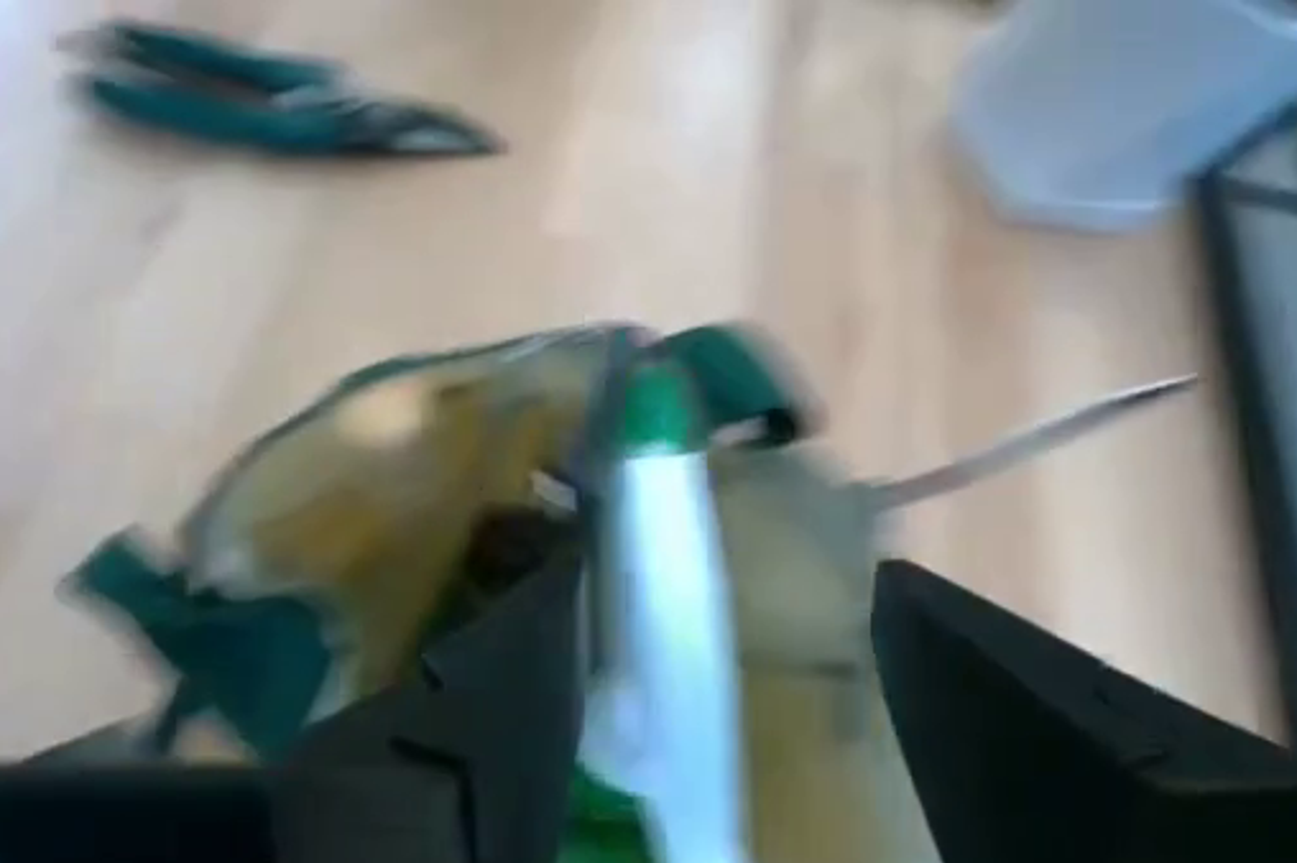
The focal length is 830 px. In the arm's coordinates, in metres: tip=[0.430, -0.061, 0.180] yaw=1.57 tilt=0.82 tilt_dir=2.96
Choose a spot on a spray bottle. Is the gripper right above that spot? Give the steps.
Spray bottle: pixel (665, 637)
Where the gripper would land: (692, 643)
Offset right in the picture ≈ -0.005 m
Offset up in the picture ≈ 0.001 m
Picture right, in the arm's axes = (cos(yaw), sin(yaw)) = (cos(1.57), sin(1.57)) = (0.001, 1.000)
Picture up, in the arm's axes = (-sin(yaw), cos(yaw)) = (-1.000, 0.001)
Move = offset right · picture right + offset up · picture up = -0.005 · (0.001, 1.000) + 0.001 · (-1.000, 0.001) = (-0.001, -0.005) m
Target = tip + move = (0.430, -0.061) + (-0.001, -0.005) = (0.429, -0.066) m
Distance to move = √((-0.001)² + (-0.005)²) = 0.005 m
Lined up (within 0.02 m)? 0.005 < 0.02, so yes
